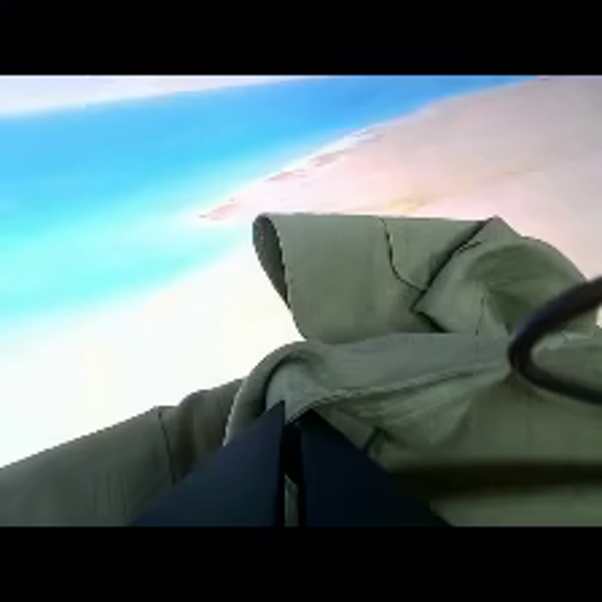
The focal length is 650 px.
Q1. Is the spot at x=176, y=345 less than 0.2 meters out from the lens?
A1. No.

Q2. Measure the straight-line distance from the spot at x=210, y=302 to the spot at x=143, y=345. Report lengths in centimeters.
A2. 4.6 centimeters.

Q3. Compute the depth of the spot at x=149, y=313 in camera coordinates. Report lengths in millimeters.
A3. 342 millimeters.

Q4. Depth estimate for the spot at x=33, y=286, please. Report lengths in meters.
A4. 0.321 meters.

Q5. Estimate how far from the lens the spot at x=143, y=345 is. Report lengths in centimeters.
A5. 33.6 centimeters.

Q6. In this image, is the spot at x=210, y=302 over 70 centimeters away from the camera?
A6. No.

